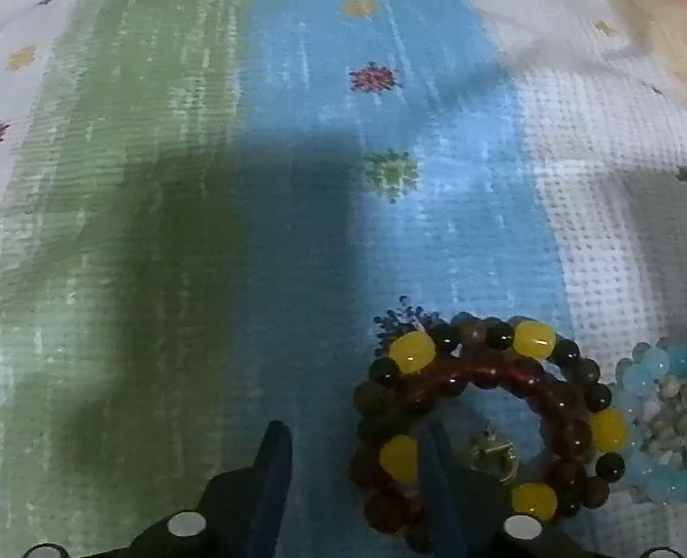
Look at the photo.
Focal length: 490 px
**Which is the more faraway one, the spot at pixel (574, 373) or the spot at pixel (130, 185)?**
the spot at pixel (130, 185)

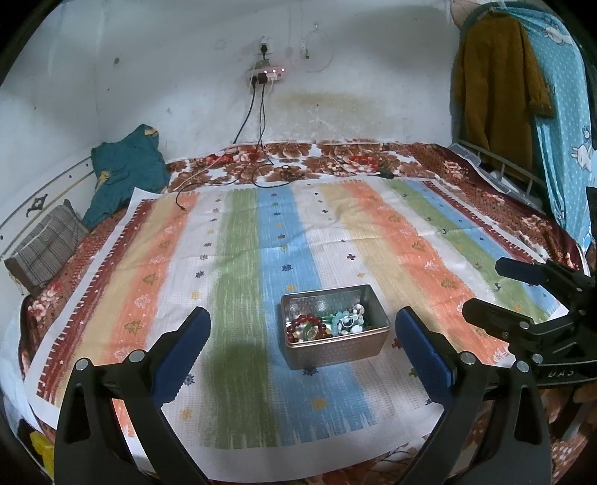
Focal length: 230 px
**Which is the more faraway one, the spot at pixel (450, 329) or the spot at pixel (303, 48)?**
the spot at pixel (303, 48)

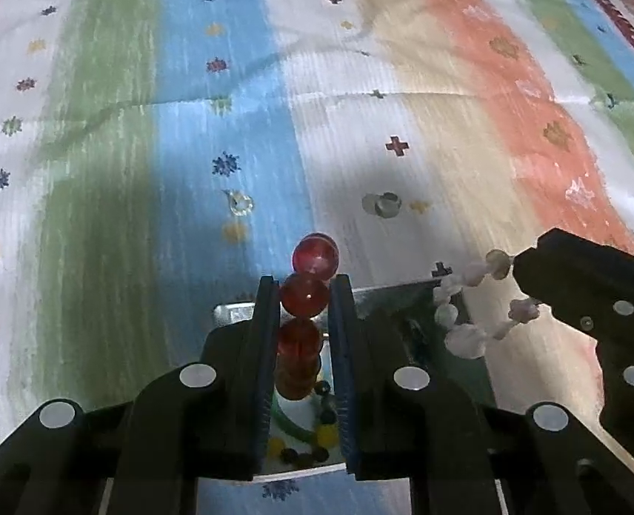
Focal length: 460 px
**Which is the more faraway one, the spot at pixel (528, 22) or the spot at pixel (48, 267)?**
the spot at pixel (528, 22)

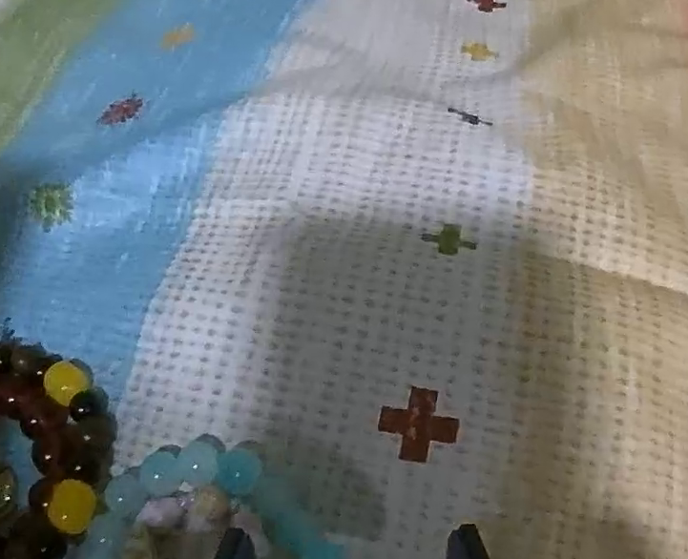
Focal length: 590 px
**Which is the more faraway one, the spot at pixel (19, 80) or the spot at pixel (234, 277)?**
the spot at pixel (19, 80)

